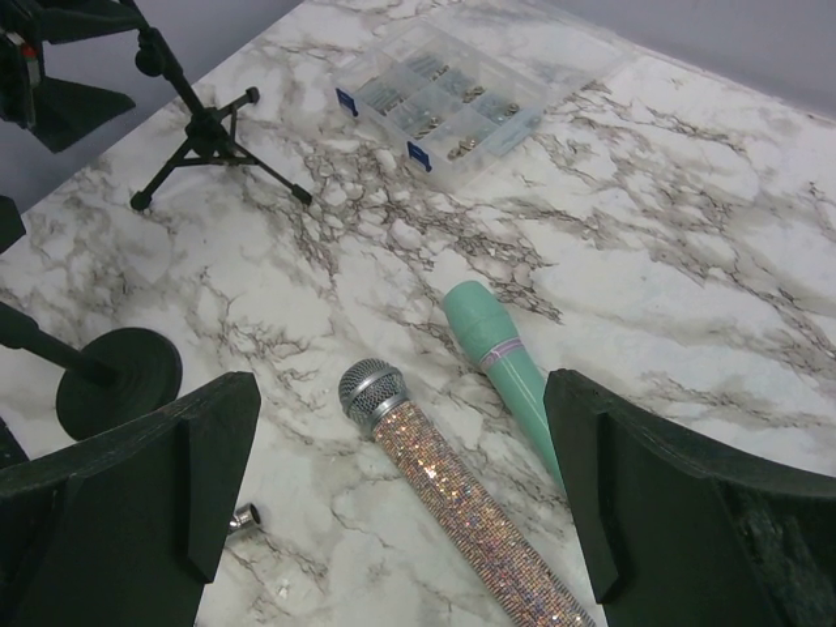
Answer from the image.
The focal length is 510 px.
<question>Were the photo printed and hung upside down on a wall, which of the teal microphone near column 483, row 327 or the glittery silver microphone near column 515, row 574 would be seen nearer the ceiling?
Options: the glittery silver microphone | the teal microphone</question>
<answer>the glittery silver microphone</answer>
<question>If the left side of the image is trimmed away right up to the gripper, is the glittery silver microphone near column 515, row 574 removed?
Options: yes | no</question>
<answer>no</answer>
